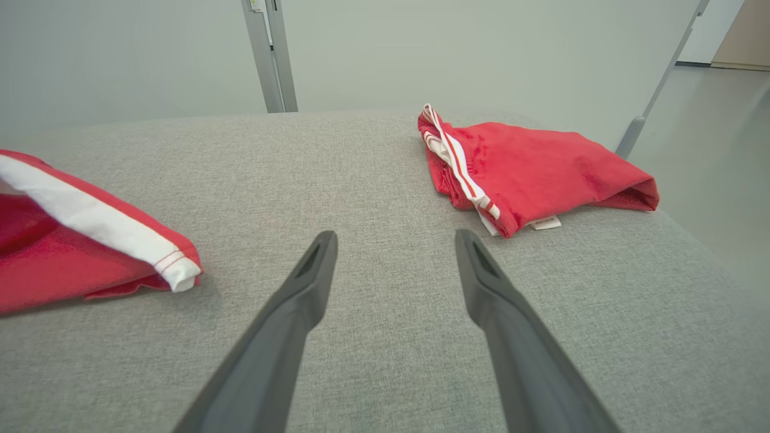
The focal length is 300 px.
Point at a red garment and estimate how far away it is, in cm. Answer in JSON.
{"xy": [522, 173], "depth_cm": 25.9}
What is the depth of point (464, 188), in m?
0.236
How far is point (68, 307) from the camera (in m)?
0.179
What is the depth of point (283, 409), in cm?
6.5
